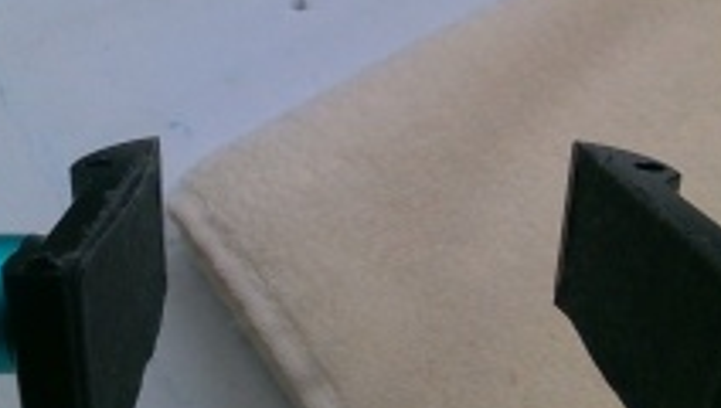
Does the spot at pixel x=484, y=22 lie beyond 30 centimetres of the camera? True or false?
false
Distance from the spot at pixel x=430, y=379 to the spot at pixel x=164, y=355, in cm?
6.1 centimetres
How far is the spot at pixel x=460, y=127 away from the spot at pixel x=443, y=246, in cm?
3.8 centimetres
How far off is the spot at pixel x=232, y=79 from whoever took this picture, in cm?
20.9 centimetres
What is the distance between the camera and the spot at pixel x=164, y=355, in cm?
16.9 centimetres
